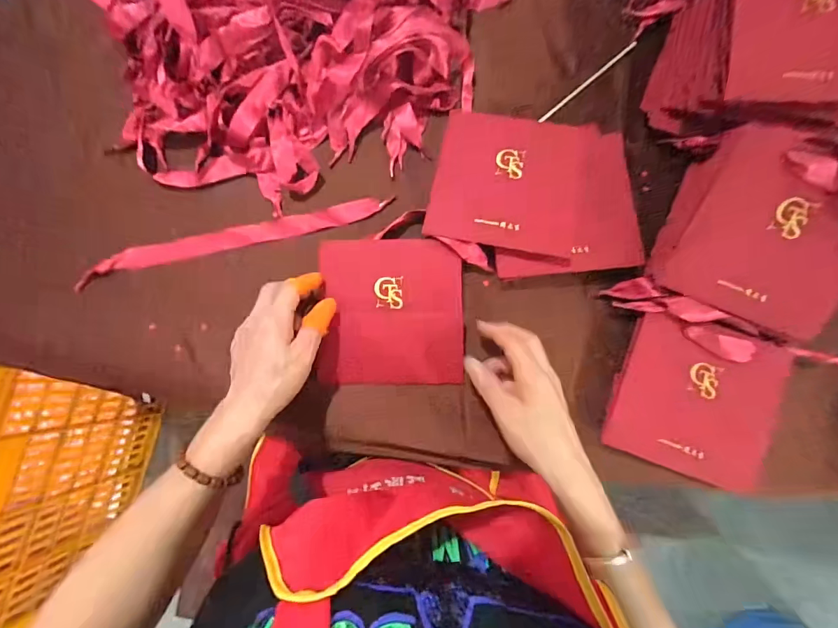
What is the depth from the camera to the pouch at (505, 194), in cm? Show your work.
Edges: (435, 171), (581, 196)
Physical size parallel to the image plane ≈ 14.4 cm
Size in the image = √((581 − 435)² + (196 − 171)²) = 148 px
Focal length ≈ 400 px
Depth = focal length × physical size ÷ size in the image = 400 × 14.4 ÷ 148 = 38.9 cm
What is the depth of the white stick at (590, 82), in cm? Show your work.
Edges: (538, 123), (637, 41)
Physical size parallel to the image plane ≈ 13.6 cm
Size in the image = √((637 − 538)² + (123 − 41)²) = 129 px
Depth = focal length × physical size ÷ size in the image = 400 × 13.6 ÷ 129 = 42.2 cm
